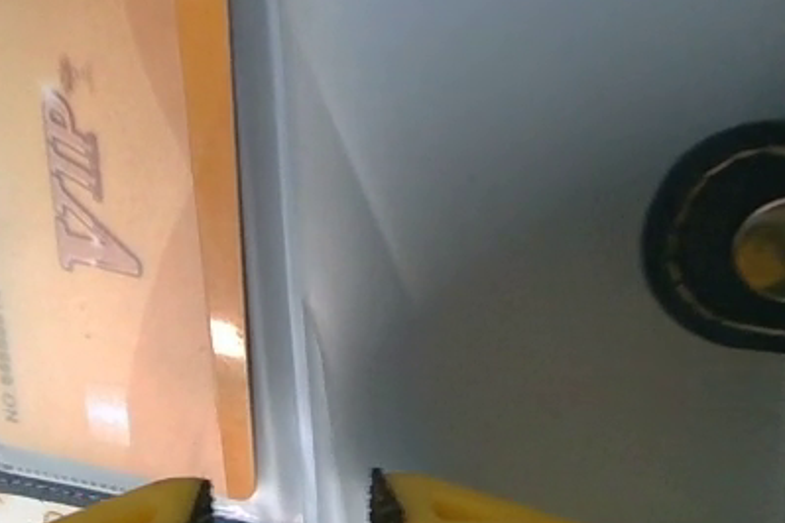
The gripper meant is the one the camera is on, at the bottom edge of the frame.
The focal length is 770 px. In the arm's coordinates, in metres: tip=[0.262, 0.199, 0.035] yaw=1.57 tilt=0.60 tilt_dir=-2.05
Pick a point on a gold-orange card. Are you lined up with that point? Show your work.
Gold-orange card: at (83, 36)
Where the gripper would land if lowered straight down: (351, 455)
Offset right in the picture ≈ -0.040 m
Offset up in the picture ≈ 0.059 m
Picture right, in the arm's axes = (cos(yaw), sin(yaw)) = (cos(1.57), sin(1.57)) = (0.001, 1.000)
Picture up, in the arm's axes = (-sin(yaw), cos(yaw)) = (-1.000, 0.001)
Move = offset right × picture right + offset up × picture up = -0.040 × (0.001, 1.000) + 0.059 × (-1.000, 0.001) = (-0.059, -0.040) m
Goal = tip + move = (0.262, 0.199) + (-0.059, -0.040) = (0.203, 0.159) m
Distance to move = √((-0.059)² + (-0.040)²) = 0.071 m
Lined up (within 0.02 m)? 0.071 ≥ 0.02, so no
